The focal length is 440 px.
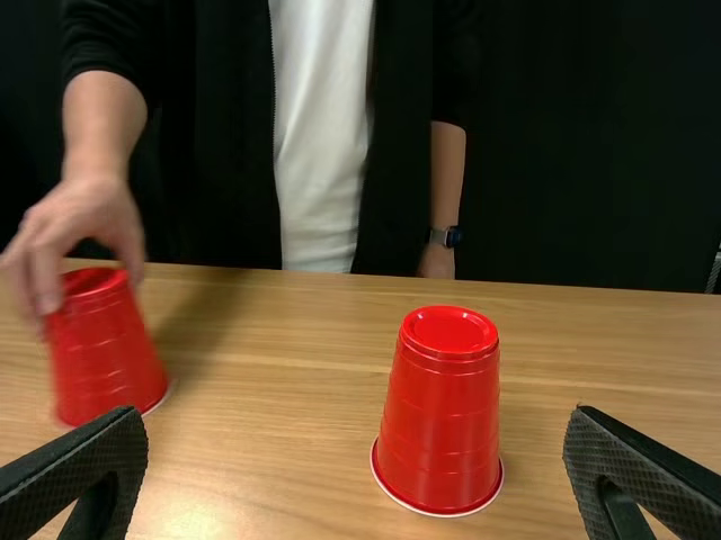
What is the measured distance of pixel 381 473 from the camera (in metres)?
0.310

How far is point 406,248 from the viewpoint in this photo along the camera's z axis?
663 millimetres

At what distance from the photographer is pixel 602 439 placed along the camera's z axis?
3.15 inches

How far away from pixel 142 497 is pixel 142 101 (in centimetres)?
41.2

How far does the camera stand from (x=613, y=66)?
638mm

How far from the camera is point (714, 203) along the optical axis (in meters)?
0.700

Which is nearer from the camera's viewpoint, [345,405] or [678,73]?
[345,405]

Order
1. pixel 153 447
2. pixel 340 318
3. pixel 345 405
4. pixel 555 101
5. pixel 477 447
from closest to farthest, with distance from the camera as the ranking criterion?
pixel 477 447 < pixel 153 447 < pixel 345 405 < pixel 340 318 < pixel 555 101

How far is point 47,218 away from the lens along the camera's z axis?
34.1 centimetres

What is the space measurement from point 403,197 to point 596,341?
30.9cm

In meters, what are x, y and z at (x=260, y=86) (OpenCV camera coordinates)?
(-0.123, -0.249, 0.581)

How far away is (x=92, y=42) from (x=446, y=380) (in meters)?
0.519

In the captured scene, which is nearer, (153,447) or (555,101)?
(153,447)

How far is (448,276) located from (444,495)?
1.436 feet

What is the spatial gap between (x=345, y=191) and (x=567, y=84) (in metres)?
0.371

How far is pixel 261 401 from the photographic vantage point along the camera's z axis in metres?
0.388

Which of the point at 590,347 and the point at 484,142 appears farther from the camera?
the point at 484,142

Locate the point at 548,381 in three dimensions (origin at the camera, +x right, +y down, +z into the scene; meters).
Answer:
(0.184, 0.105, 0.412)

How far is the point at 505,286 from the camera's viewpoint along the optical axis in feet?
2.008

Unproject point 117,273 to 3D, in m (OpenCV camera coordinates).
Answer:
(-0.194, 0.002, 0.357)

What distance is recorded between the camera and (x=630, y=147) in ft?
2.217

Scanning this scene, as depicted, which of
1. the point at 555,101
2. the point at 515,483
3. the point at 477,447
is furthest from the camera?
the point at 555,101

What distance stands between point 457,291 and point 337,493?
13.97 inches
